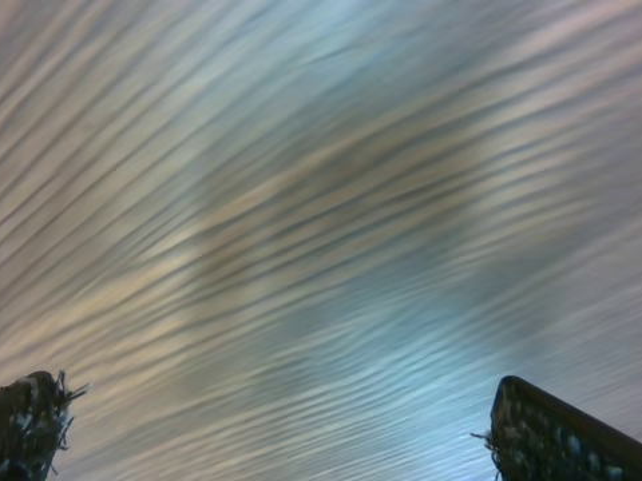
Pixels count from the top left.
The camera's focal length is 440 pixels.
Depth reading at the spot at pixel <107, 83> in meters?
It's about 0.163 m away.
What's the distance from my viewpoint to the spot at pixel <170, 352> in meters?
The camera is 0.196 m from the spot at pixel <170, 352>.
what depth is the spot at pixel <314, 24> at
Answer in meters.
Roughly 0.153 m from the viewpoint.
